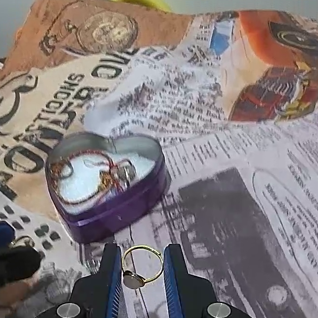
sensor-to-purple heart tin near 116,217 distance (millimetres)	217
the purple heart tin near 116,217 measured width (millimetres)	93
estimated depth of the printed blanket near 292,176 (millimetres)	229
